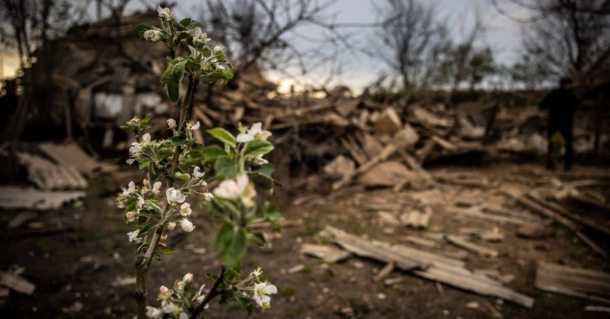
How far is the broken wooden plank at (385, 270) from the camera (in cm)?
429.7
